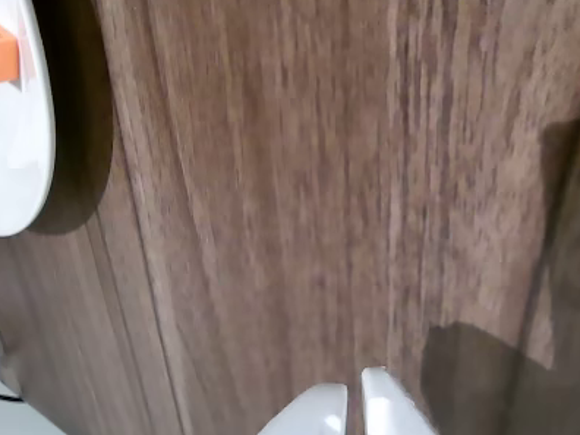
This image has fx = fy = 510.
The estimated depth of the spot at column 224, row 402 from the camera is 21.8 centimetres.
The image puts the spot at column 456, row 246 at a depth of 12.3 centimetres.
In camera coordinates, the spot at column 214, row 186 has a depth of 16.9 centimetres.
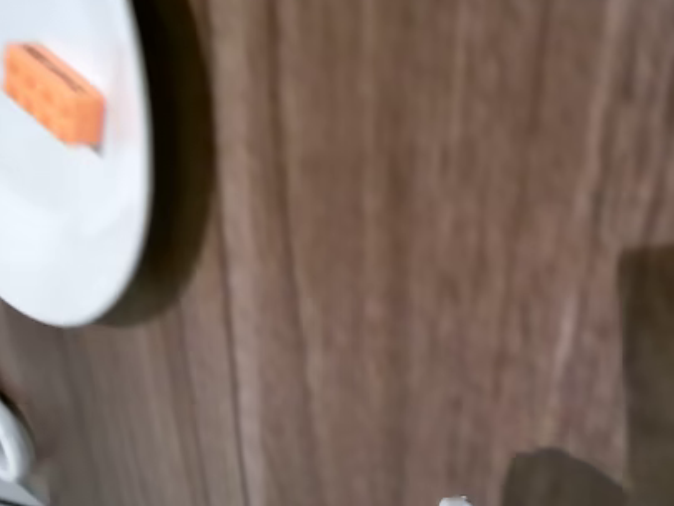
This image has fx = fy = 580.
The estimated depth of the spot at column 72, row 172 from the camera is 22.6 centimetres.
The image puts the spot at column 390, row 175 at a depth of 14.2 centimetres.
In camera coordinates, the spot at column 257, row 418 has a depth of 20.5 centimetres.
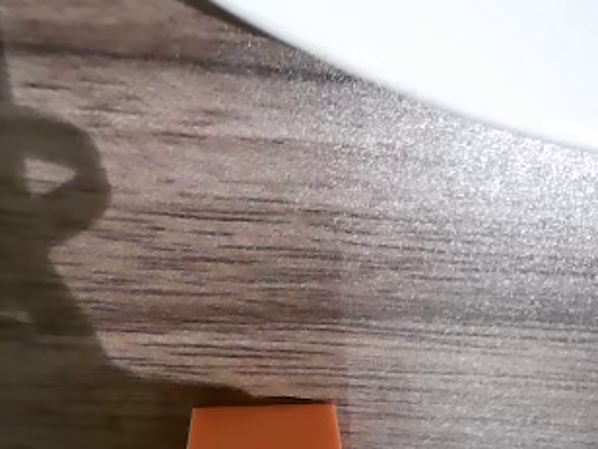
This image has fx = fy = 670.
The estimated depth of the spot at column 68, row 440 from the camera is 9.5 centimetres.
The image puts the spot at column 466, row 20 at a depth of 6.7 centimetres.
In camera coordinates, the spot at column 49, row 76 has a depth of 8.3 centimetres.
